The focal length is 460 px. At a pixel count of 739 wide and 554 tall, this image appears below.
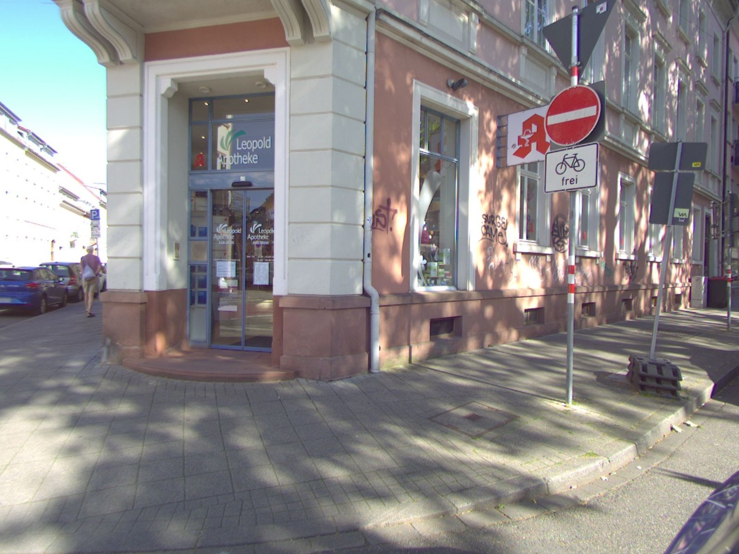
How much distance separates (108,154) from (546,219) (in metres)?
7.51

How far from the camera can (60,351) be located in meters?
6.66

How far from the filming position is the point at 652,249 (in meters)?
14.0

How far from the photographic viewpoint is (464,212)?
7319 millimetres

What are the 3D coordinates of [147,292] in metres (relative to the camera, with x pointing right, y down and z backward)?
(-2.83, 0.19, -5.77)

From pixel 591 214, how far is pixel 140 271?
966 centimetres

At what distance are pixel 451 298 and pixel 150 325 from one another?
413 cm

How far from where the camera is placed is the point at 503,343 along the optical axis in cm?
761

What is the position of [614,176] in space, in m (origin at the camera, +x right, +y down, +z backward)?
(5.91, -2.35, -11.36)

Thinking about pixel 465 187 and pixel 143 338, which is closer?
pixel 143 338

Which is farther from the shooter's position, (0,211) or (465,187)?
(0,211)

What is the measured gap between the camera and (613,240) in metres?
11.4

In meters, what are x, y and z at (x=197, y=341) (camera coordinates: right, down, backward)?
(-2.43, 0.88, -6.43)

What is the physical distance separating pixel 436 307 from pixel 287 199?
2582 millimetres

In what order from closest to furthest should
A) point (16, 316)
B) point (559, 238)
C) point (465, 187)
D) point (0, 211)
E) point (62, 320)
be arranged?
point (465, 187)
point (559, 238)
point (62, 320)
point (16, 316)
point (0, 211)

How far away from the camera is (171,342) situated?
240 inches

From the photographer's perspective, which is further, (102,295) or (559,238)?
(559,238)

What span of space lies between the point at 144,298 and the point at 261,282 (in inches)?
58.4

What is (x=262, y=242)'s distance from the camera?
626 centimetres

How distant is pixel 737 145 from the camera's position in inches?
859

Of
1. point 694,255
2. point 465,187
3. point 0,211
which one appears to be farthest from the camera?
point 0,211

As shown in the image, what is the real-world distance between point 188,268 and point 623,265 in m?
10.5

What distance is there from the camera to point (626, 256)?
11854mm
